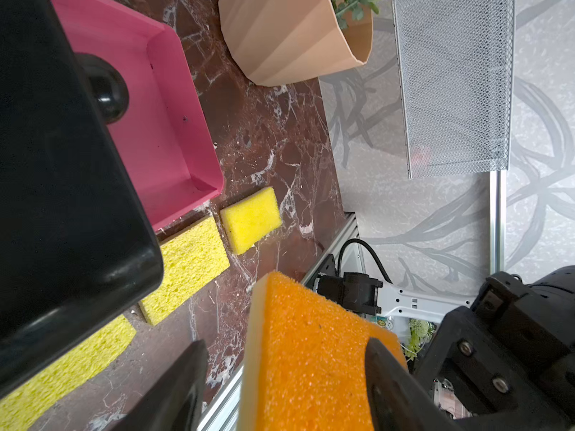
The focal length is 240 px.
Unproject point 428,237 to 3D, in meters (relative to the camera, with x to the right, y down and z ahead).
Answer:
(0.420, 0.060, 0.727)

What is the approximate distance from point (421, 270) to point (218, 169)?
2.438 feet

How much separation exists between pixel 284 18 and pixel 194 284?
0.34 metres

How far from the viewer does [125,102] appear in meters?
0.13

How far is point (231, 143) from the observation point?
39.0cm

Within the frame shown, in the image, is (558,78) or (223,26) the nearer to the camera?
(223,26)

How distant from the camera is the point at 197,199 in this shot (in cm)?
26.7

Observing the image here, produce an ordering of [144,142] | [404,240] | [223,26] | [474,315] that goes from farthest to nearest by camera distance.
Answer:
[404,240] > [223,26] > [144,142] > [474,315]

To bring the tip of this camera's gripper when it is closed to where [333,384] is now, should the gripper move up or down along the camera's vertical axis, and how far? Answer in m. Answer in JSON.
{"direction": "down", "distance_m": 0.019}

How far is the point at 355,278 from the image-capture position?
1.647 feet

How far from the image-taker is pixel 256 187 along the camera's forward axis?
43.4 centimetres

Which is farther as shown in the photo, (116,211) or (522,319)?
(522,319)

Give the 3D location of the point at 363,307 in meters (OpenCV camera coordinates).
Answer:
(0.149, 0.169, 0.479)

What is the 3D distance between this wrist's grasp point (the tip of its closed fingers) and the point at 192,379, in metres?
0.03

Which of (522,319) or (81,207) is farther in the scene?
(522,319)

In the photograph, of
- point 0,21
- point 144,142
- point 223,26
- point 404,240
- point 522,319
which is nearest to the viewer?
point 0,21

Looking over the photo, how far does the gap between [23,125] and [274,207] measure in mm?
373

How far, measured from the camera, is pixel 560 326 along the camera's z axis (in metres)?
0.13

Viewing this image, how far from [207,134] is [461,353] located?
293 millimetres

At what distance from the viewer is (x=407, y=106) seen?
0.54 meters

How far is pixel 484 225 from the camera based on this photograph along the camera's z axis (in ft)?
2.10

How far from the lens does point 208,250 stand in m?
0.33

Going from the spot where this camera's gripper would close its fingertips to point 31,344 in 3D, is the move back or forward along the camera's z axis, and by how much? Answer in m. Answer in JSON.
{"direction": "back", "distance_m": 0.018}

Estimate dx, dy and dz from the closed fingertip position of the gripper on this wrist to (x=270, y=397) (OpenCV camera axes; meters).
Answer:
(-0.006, 0.012, -0.007)

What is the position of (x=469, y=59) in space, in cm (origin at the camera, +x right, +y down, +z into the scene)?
(39.1, -31.5, 52.2)

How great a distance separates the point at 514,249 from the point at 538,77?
37.7 centimetres

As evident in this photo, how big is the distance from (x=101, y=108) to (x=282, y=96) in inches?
17.26
